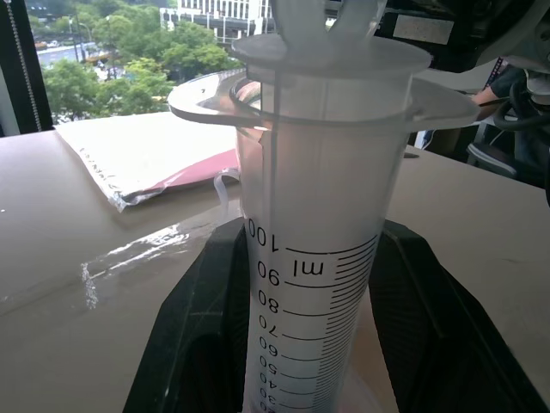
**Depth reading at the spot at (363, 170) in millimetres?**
66 mm

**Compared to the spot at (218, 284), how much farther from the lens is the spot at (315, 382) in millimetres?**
27 mm

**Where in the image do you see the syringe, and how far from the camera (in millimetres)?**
(314, 285), 75 mm

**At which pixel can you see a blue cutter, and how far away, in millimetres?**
Not in frame

